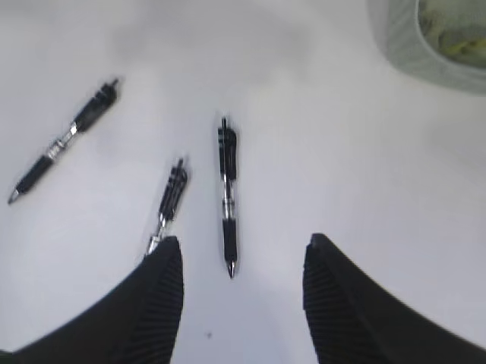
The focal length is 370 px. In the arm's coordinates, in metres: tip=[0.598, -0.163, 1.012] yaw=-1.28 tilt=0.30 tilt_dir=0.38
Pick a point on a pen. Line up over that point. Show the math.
Pen: pixel (102, 101)
Where the gripper would land: (242, 166)
Error right in the picture ~ -0.122 m
Error up in the picture ~ 0.056 m
Picture right, in the arm's axes = (cos(yaw), sin(yaw)) = (cos(-1.28), sin(-1.28)) = (0.287, -0.958)
Picture up, in the arm's axes = (-sin(yaw), cos(yaw)) = (0.958, 0.287)
Move = error right * picture right + error up * picture up = -0.122 * (0.287, -0.958) + 0.056 * (0.958, 0.287) = (0.019, 0.133) m
Goal = tip + move = (0.598, -0.163) + (0.019, 0.133) = (0.617, -0.030) m
Length of the move = sqrt(0.019**2 + 0.133**2) = 0.134 m
Lined up before the move (within 0.02 m)? 0.134 >= 0.02, so no
